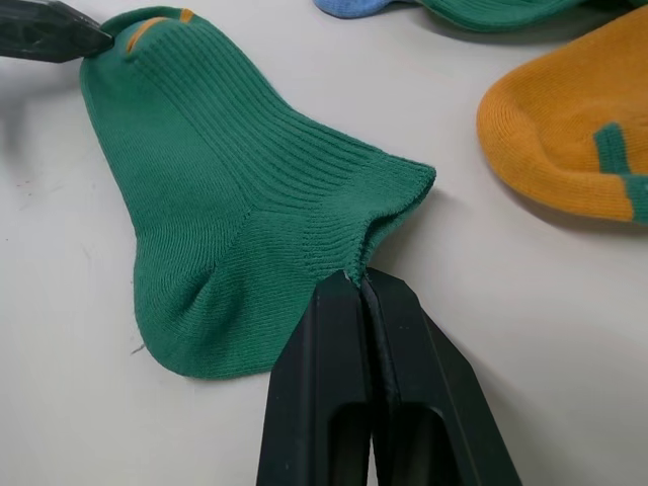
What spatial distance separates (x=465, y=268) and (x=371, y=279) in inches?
1.56

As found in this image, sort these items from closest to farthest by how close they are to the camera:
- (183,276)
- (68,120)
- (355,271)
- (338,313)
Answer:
(338,313), (355,271), (183,276), (68,120)

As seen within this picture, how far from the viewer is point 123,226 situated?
0.512ft

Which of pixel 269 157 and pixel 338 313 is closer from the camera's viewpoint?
pixel 338 313

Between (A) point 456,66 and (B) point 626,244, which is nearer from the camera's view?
(B) point 626,244

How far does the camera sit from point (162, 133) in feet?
0.58

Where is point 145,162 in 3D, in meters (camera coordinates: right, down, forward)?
(-0.075, -0.034, 0.167)

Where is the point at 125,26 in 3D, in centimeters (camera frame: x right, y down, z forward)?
(-10.7, -11.6, 21.1)

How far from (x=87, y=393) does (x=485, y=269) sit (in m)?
0.13

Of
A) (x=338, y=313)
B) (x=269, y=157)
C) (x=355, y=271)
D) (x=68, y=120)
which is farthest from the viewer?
(x=68, y=120)

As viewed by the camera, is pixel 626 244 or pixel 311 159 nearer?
pixel 626 244

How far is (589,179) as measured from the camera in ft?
0.35

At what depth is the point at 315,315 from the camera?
0.07m

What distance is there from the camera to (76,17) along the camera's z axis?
0.660ft

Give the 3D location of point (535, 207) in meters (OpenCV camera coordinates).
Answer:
(0.064, -0.010, 0.118)

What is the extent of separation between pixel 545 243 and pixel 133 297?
133 mm

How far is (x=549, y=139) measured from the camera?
0.401 feet

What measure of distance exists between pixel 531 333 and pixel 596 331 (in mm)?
16

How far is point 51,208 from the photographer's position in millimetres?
174

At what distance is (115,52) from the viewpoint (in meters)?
0.21

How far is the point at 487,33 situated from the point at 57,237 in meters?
0.20

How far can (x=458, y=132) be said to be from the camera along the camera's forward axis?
0.14 meters

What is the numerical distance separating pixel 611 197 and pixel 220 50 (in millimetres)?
170
